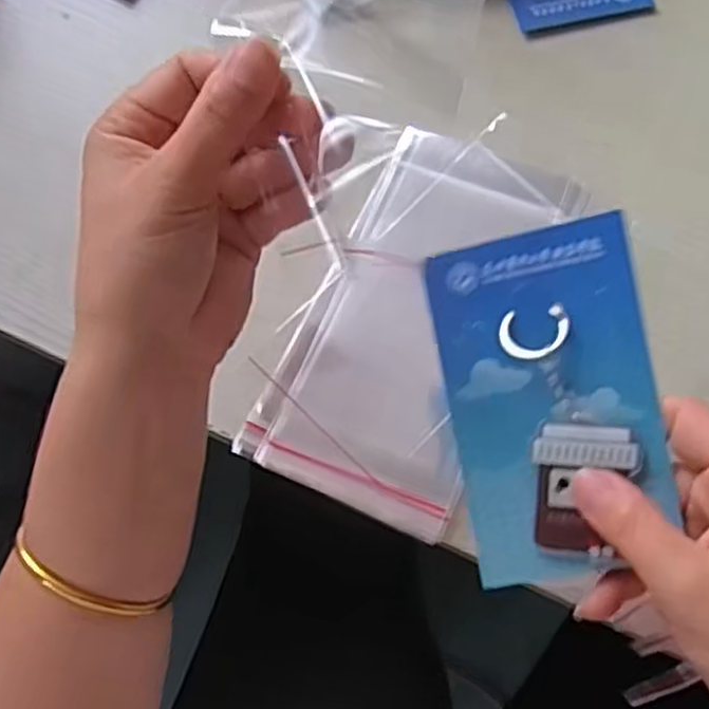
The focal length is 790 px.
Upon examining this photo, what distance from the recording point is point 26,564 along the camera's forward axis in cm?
30.5

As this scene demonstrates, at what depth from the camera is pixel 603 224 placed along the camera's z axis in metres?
0.295

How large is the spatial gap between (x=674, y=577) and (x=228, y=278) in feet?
0.633

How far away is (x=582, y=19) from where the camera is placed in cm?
45.9

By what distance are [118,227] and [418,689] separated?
0.453 metres

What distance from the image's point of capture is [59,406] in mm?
290

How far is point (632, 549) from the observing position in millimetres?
265

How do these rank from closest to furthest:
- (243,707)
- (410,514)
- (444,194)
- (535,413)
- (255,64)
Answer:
(255,64), (535,413), (410,514), (444,194), (243,707)

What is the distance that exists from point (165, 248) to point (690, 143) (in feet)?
1.010

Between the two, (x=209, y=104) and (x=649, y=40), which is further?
(x=649, y=40)

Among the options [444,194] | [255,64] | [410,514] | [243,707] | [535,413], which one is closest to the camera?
[255,64]

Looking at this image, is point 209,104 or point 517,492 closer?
point 209,104

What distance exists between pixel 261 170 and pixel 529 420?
13.7 centimetres

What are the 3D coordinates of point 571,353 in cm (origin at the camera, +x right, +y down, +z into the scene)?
(8.3, 0.0, 29.6)

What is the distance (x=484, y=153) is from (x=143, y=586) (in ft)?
0.882

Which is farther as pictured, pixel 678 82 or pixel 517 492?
pixel 678 82

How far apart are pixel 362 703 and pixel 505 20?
0.485 meters

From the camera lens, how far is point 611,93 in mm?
447

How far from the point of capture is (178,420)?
302 millimetres

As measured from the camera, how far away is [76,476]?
294 mm

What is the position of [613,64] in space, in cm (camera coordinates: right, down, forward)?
(14.7, -16.3, 45.1)

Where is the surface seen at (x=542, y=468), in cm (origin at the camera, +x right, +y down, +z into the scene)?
(7.3, 4.5, 29.8)

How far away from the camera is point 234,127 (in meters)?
0.274
